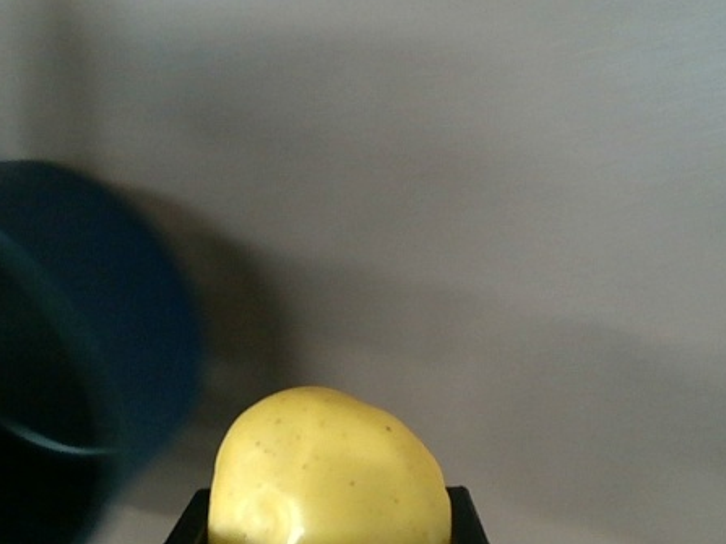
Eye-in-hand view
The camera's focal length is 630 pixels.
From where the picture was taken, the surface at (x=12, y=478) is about 0.310 metres away.
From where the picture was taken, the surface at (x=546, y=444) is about 0.271 metres away.
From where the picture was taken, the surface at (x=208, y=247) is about 0.278 metres away.
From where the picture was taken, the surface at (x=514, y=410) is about 0.270 metres away.
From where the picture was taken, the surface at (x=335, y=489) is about 0.133 metres away.
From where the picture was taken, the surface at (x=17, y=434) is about 0.329 metres away.
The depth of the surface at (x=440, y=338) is 0.268 metres.
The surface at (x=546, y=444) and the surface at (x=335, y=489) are 0.166 metres apart.
